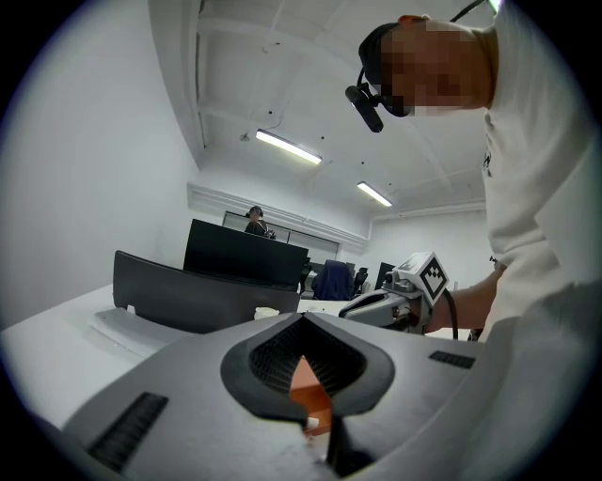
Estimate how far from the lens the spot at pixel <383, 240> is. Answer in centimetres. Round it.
423 centimetres

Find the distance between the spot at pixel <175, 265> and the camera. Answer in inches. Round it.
103 inches

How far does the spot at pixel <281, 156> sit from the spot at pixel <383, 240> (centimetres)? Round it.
394 centimetres

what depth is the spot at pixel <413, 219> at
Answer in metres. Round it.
3.51 metres

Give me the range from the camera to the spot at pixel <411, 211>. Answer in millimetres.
3393 millimetres

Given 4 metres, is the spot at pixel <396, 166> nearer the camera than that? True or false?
true

